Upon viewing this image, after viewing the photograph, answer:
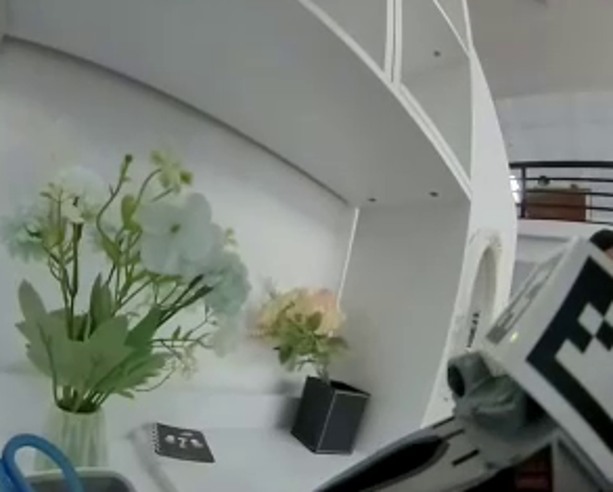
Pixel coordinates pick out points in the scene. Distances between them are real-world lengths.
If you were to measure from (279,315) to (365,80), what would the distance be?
33.4cm

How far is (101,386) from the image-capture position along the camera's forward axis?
0.496 ft

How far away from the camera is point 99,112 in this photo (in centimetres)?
36.7

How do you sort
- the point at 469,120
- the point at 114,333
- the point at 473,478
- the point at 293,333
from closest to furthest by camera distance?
the point at 473,478 < the point at 114,333 < the point at 293,333 < the point at 469,120

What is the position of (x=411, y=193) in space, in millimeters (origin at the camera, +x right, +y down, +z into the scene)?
(193, -99, 622)

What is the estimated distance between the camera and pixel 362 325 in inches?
25.06

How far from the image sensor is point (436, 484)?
0.10 m

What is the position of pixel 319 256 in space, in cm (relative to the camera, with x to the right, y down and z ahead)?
(2.5, 2.0, 65.8)

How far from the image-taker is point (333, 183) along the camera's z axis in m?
0.65

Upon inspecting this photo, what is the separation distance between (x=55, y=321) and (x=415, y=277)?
57.8 centimetres

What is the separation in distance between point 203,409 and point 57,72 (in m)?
0.53

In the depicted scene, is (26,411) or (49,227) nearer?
(49,227)

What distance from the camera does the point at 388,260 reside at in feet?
2.15

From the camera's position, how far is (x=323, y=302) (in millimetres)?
546

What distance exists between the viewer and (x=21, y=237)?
0.507 ft

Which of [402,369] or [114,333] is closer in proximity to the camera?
[114,333]

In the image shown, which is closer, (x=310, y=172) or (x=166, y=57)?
(x=166, y=57)

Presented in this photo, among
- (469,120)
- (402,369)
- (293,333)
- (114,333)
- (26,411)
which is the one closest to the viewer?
(114,333)

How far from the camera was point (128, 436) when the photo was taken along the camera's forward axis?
33.2cm

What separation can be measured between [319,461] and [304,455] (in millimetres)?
26

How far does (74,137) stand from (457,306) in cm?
63.1

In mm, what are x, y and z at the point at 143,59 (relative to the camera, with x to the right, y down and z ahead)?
(-186, -250, 363)

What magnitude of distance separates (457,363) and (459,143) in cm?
56.3
